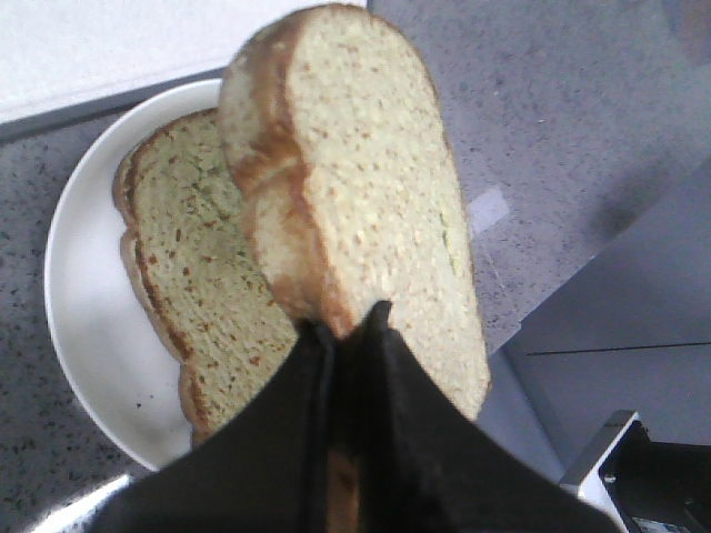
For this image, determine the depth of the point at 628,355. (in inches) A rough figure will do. 43 inches, roughly.
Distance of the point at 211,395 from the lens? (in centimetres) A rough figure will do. The camera is 21 centimetres from the point at 211,395.
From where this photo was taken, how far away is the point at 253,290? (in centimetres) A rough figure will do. Maybe 23 centimetres.
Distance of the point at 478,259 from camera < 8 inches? Nope
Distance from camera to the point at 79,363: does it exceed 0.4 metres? Nope
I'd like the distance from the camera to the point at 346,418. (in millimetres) 112 millimetres, roughly.
